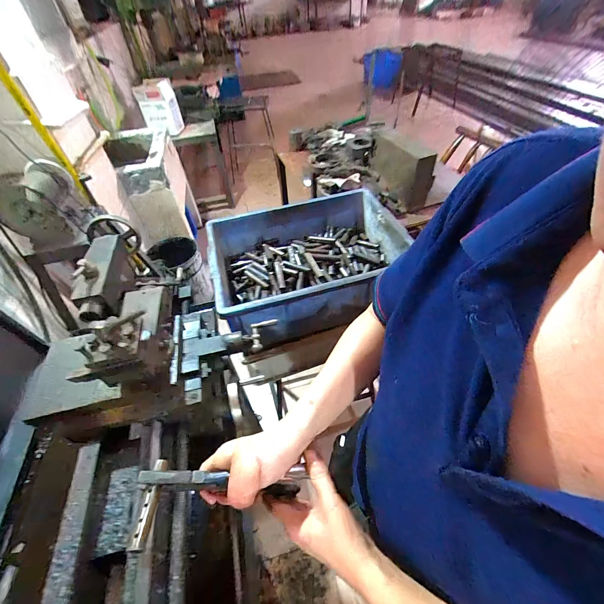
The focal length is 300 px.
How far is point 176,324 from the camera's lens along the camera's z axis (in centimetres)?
56.4

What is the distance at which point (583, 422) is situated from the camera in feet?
0.503

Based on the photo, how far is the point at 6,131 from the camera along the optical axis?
3.357 feet

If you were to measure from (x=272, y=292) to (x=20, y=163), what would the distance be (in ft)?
3.546

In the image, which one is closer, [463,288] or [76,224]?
[463,288]

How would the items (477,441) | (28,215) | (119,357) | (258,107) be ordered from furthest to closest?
(258,107), (28,215), (119,357), (477,441)

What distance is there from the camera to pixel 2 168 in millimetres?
1092

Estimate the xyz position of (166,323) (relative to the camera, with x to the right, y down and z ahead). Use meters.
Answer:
(-0.245, 0.038, 0.545)

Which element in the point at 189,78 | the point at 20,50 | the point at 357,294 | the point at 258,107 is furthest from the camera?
the point at 258,107

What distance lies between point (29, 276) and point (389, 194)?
56.16 inches

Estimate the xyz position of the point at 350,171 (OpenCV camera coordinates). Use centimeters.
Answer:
(17.0, -45.5, 105.4)

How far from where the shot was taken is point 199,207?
8.492 ft

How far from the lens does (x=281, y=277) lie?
2.344 feet

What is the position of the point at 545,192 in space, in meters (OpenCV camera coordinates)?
(0.139, -0.062, 0.172)

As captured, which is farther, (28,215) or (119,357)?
(28,215)

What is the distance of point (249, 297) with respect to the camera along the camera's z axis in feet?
2.407

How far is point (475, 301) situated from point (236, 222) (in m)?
0.784

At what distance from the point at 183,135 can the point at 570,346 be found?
2652mm

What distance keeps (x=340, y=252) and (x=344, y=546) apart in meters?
0.642

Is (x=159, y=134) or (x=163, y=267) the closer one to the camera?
(x=163, y=267)

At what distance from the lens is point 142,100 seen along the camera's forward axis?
1956 mm

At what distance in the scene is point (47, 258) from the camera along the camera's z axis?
3.354ft

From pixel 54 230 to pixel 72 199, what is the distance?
14.8 cm
